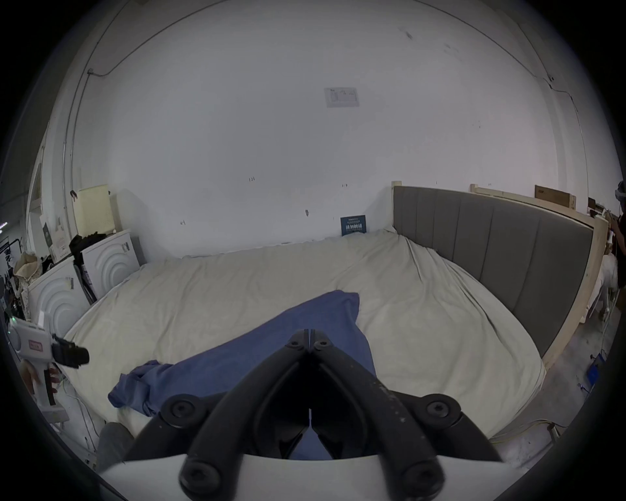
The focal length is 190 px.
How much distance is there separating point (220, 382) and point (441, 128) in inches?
73.67

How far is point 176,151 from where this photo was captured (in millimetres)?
1021

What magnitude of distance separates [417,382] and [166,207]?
1767 mm

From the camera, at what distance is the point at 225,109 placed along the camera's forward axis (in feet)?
3.118

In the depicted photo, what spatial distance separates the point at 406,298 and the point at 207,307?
26.23 inches

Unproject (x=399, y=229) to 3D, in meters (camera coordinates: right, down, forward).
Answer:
(0.530, -0.135, 1.055)

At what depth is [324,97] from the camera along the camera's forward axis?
960 mm

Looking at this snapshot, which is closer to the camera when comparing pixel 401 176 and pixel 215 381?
pixel 215 381

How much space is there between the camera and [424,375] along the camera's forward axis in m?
0.272

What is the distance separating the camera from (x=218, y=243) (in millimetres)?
1276

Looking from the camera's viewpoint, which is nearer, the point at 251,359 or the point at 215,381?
the point at 215,381

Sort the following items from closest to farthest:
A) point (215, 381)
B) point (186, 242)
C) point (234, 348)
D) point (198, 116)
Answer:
point (215, 381) < point (234, 348) < point (198, 116) < point (186, 242)

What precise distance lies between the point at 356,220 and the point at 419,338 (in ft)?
3.231

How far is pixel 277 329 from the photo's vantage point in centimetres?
46.2

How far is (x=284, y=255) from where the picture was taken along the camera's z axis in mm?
984

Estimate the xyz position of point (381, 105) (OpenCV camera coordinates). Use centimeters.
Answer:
(47.4, -101.2, 97.4)

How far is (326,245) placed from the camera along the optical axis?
107.0 centimetres

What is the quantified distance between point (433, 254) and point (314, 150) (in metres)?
0.932

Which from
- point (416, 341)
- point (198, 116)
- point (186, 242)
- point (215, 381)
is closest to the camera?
point (215, 381)

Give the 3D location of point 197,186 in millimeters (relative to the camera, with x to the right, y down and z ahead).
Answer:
(-849, -475, 1129)

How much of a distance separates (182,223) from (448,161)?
2.156 m

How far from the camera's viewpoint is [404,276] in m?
0.606

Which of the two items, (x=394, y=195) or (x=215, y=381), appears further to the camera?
(x=394, y=195)
